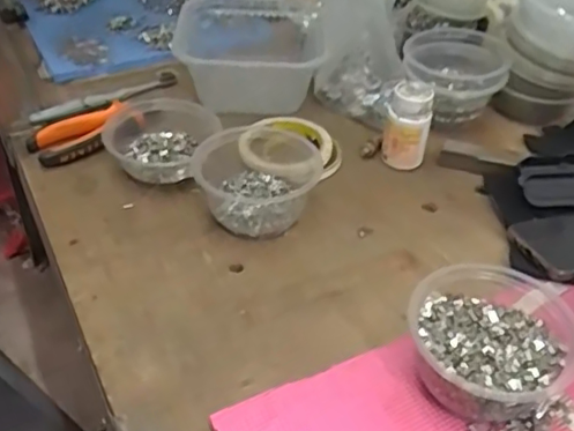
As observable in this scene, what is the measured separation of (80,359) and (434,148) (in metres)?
1.027

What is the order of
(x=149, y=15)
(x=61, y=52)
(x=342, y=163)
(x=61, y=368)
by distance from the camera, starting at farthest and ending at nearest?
(x=61, y=368) → (x=149, y=15) → (x=61, y=52) → (x=342, y=163)

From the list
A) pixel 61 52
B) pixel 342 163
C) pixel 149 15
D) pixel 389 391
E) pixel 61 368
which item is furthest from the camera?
pixel 61 368

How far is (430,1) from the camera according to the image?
2.563ft

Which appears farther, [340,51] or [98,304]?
[340,51]

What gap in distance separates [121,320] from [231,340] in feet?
0.296

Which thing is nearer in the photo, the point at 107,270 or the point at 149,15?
the point at 107,270

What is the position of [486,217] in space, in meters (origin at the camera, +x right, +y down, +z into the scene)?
(0.194, 0.002, 0.641)

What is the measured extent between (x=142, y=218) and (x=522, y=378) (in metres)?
0.362

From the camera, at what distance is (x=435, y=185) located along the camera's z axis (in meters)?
0.673

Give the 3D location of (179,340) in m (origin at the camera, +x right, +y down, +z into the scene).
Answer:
(-0.083, 0.097, 0.509)

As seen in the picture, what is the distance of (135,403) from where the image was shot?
1.536ft

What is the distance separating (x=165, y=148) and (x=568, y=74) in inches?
17.33

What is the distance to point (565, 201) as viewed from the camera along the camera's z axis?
649 mm

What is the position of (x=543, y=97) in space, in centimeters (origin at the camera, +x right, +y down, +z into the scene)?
(28.3, -13.0, 73.2)

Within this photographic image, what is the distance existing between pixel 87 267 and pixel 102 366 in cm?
10.1

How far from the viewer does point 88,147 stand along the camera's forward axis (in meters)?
0.672

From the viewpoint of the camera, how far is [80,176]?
26.38 inches

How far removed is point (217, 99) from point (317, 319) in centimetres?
30.2

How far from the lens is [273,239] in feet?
1.983

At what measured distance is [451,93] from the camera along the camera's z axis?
2.424ft

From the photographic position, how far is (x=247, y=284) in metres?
0.563

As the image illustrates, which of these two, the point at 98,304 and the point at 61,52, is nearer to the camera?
the point at 98,304
